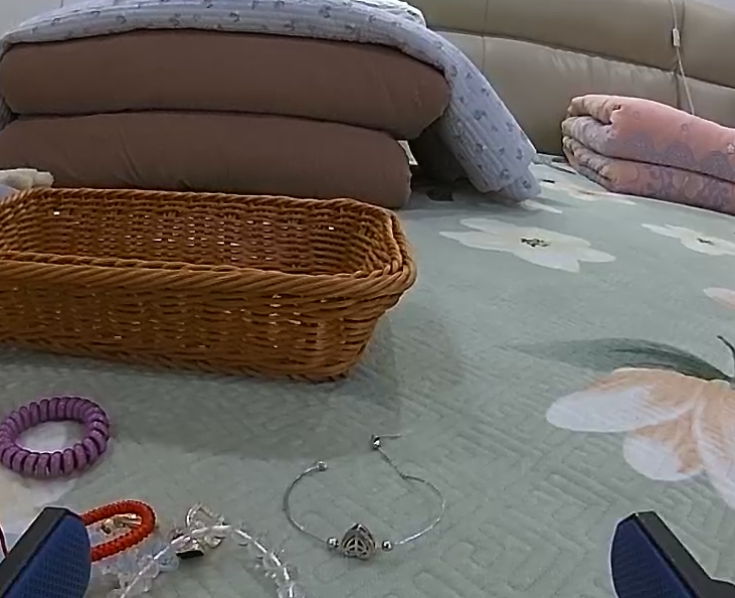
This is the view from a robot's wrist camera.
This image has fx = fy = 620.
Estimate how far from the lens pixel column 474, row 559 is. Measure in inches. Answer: Around 7.9 inches
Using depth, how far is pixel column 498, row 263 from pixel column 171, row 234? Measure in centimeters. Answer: Around 30.1 centimeters
